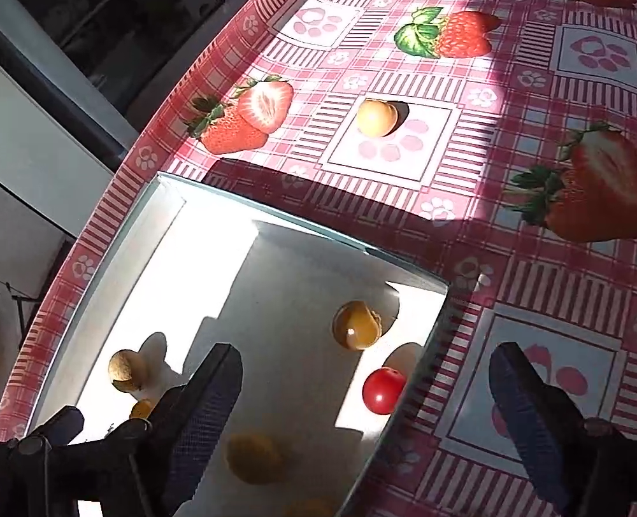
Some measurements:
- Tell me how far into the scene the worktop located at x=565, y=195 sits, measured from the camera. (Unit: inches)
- The depth is 7.0 inches.
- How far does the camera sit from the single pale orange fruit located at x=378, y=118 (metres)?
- The single pale orange fruit located at x=378, y=118 sits about 0.227 metres away.
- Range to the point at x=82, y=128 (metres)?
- About 1.127 metres.
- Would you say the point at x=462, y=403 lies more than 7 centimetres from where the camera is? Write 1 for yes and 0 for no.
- 1
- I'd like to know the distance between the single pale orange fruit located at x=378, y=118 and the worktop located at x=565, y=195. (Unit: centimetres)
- roughly 12.0 centimetres
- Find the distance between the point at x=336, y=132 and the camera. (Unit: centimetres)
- It's roughly 25.8 centimetres from the lens.
